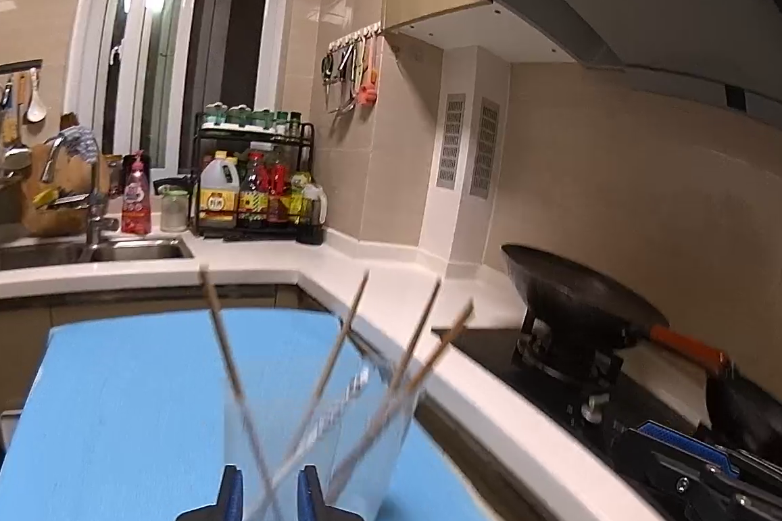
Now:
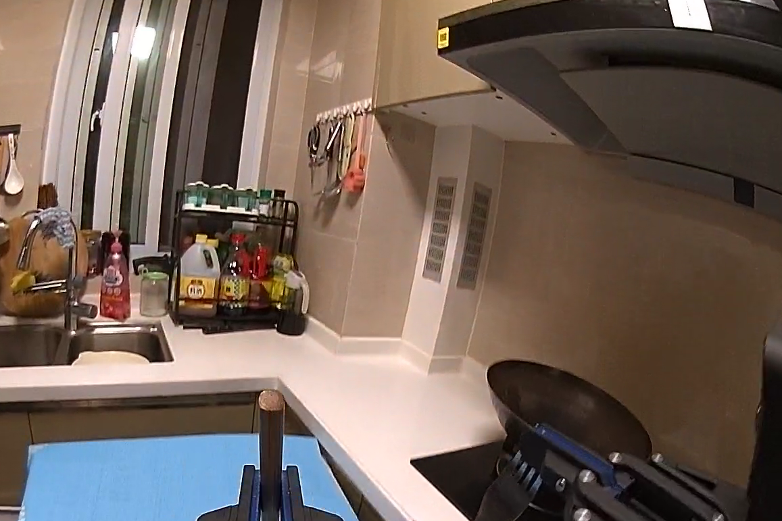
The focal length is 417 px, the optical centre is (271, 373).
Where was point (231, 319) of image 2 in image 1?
[251, 231]
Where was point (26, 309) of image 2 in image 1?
[48, 229]
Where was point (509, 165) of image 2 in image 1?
[515, 84]
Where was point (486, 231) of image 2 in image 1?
[497, 144]
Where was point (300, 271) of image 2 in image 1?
[317, 184]
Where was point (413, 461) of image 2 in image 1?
[434, 330]
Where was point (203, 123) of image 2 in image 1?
[220, 55]
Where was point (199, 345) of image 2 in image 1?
[220, 250]
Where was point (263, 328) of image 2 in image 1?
[283, 239]
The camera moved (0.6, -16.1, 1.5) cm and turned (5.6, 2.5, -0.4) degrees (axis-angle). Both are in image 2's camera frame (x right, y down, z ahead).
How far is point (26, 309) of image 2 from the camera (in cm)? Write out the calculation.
In image 1: (48, 229)
Lens distortion: too large to triangulate
Depth ≈ 114.9 cm
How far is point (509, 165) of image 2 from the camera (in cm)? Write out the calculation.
In image 1: (515, 84)
Lens distortion: too large to triangulate
Depth ≈ 91.9 cm
